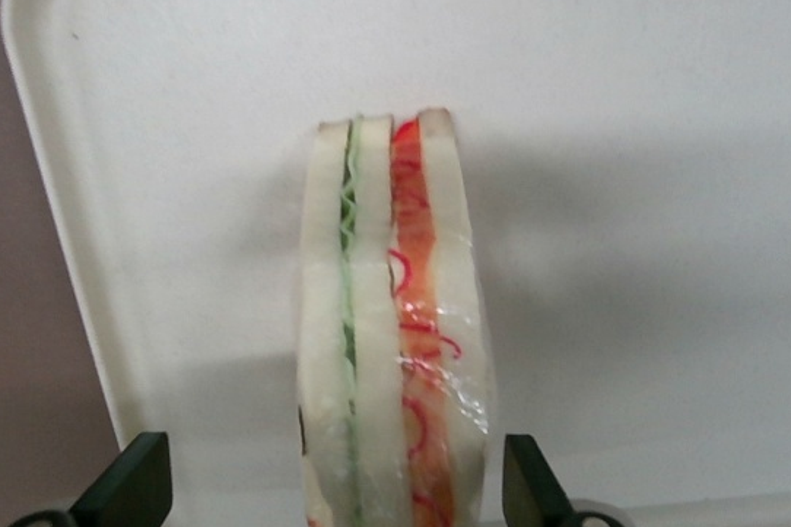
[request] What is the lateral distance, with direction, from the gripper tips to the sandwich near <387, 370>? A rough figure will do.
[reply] right 13 mm
